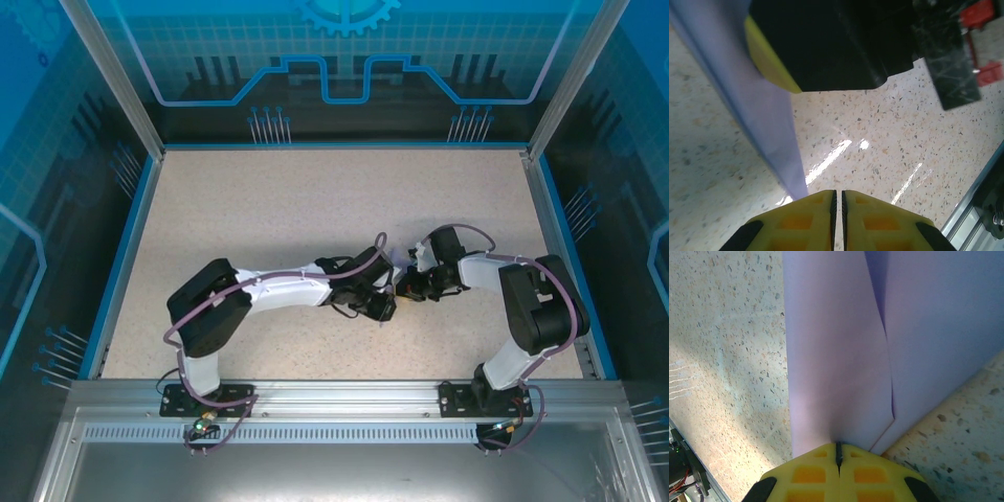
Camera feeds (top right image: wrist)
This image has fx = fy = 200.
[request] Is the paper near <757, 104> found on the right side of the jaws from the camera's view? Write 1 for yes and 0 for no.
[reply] 0
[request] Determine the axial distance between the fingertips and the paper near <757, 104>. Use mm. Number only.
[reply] 41
